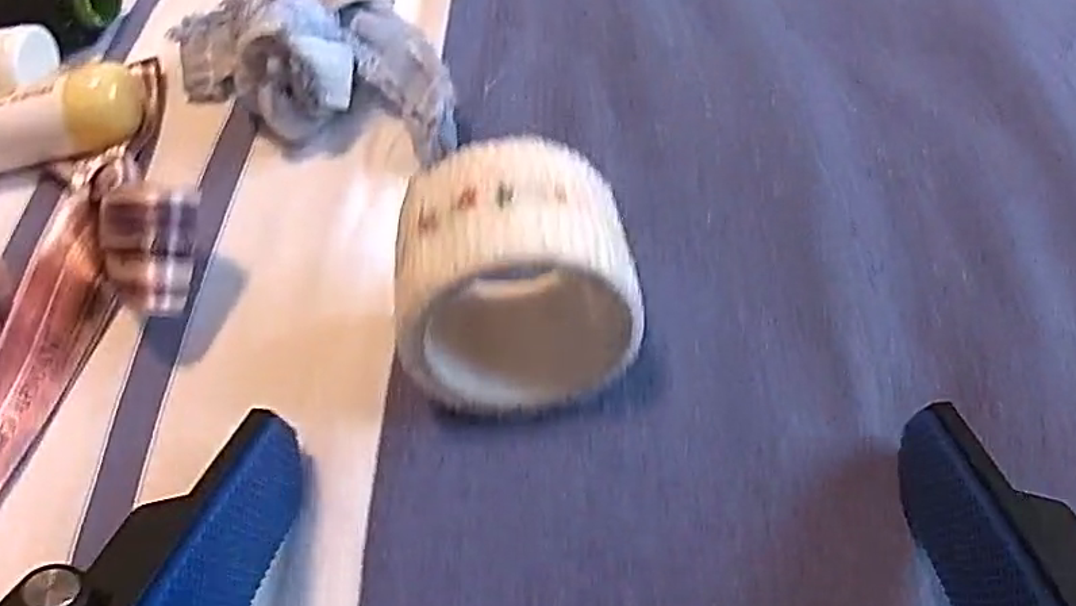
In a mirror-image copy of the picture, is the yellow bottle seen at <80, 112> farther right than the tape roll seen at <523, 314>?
yes
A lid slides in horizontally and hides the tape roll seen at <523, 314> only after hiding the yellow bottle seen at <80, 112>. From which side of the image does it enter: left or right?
left
